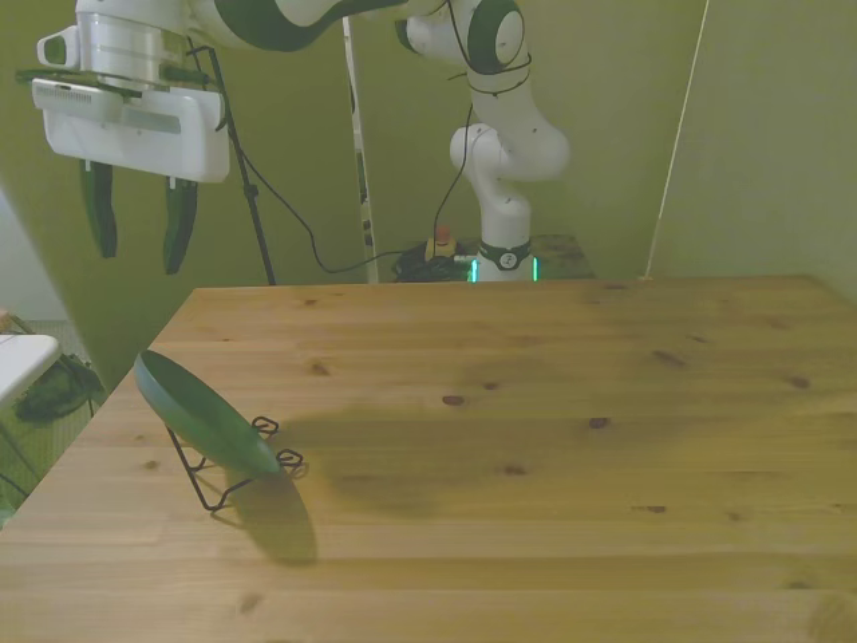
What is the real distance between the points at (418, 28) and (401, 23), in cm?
3.6
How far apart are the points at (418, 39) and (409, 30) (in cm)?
2.0
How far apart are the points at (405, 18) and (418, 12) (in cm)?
3.6
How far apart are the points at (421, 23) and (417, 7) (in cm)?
9.5
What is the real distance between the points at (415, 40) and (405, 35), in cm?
2.1
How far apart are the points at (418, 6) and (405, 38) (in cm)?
14.2
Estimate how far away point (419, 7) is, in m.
0.697
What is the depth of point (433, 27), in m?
0.778
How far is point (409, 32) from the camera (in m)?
0.818
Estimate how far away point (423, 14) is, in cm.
77.2
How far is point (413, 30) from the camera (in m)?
0.809
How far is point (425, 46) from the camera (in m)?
0.819
